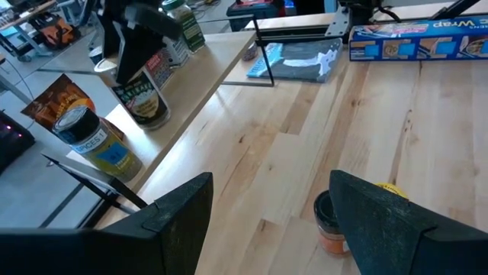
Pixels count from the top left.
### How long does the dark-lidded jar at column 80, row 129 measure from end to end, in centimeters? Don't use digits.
eleven centimetres

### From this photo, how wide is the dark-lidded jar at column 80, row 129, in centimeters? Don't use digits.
four centimetres

